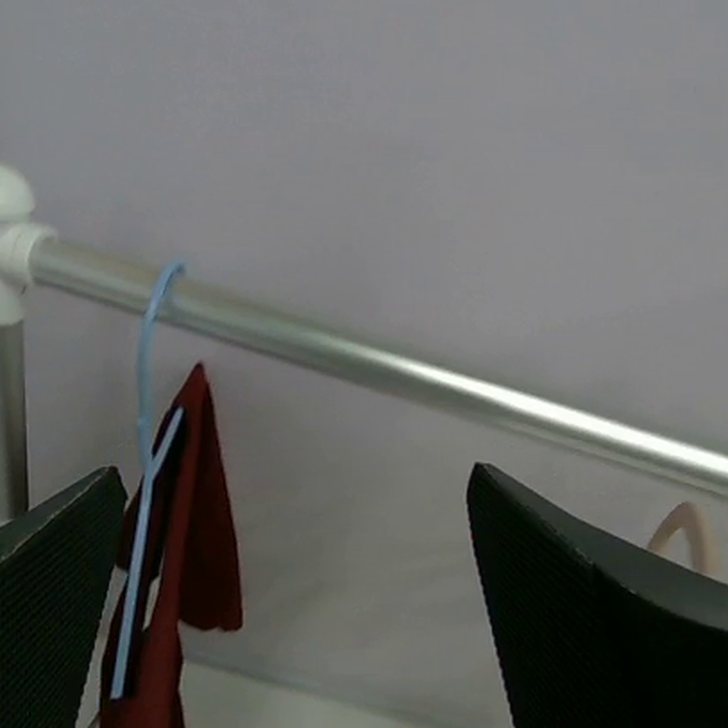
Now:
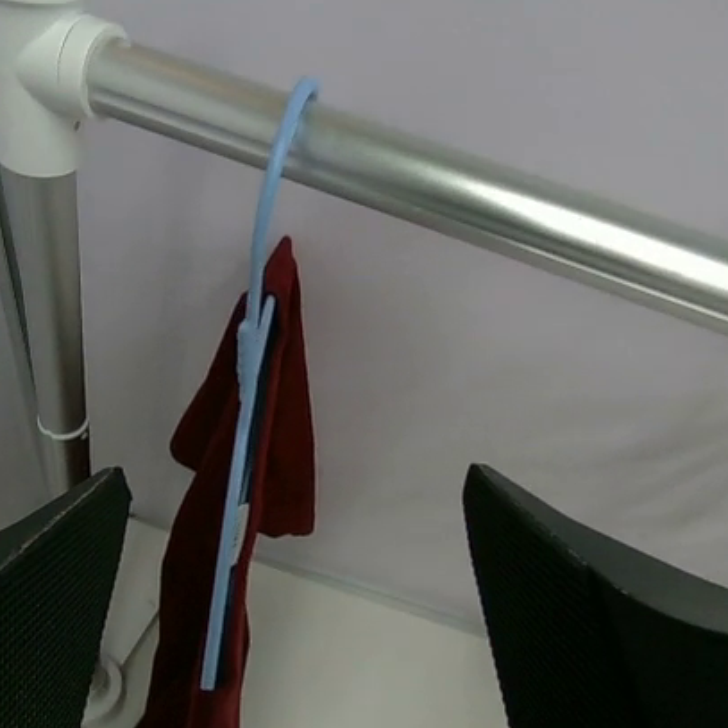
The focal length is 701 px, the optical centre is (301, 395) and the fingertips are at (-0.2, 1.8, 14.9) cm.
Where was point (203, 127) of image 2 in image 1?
[110, 293]
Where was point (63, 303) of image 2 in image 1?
[12, 417]
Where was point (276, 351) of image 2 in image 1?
[184, 452]
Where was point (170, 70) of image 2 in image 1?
[85, 257]
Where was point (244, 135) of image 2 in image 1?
[139, 298]
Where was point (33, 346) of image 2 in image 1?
out of view
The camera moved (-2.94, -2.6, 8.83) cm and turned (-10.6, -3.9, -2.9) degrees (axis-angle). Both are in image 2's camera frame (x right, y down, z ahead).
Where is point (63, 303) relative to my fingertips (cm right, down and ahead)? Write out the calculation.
In image 1: (12, 417)
Lens distortion: small
With the camera's turn undone = (12, 417) rotated by (10.6, 3.9, 2.9) degrees = (66, 274)
Shift in y = 274 - 303 = -29 px
Pixels from centre = 274 - 395 = -121 px
Depth = (focal length * move down - pixels from centre * move ahead) / shift = (701 * (-2.6) - (-121) * 8.83) / (-29) = (-1822.6 - (-1068.43)) / (-29) = -754.17 / (-29) = 26.0 cm
Right of the camera = (x - centre x) * depth / focal length = (63 - 301) * 26.0 / 701 = -8.8 cm
Down from the camera = (y - centre y) * depth / focal length = (303 - 395) * 26.0 / 701 = -3.4 cm
From the fingertips = (right, down, depth) - fingertips = (-8.8, -3.4, 26.0) - (-0.2, 1.8, 14.9) = (-8.6, -5.2, 11.1) cm
Between the fingers? no
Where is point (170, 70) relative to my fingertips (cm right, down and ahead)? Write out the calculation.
In image 1: (85, 257)
Lens distortion: small
With the camera's turn undone = (85, 257) rotated by (10.6, 3.9, 2.9) degrees = (137, 109)
Shift in y = 109 - 70 = 39 px
Pixels from centre = 109 - 395 = -286 px
Depth = (focal length * move down - pixels from centre * move ahead) / shift = (701 * (-2.6) - (-286) * 8.83) / 39 = (-1822.6 - (-2525.38)) / 39 = 702.78 / 39 = 18.0 cm
Right of the camera = (x - centre x) * depth / focal length = (170 - 301) * 18.0 / 701 = -3.4 cm
Down from the camera = (y - centre y) * depth / focal length = (70 - 395) * 18.0 / 701 = -8.3 cm
From the fingertips = (right, down, depth) - fingertips = (-3.4, -8.3, 18.0) - (-0.2, 1.8, 14.9) = (-3.2, -10.1, 3.1) cm
Between the fingers? no
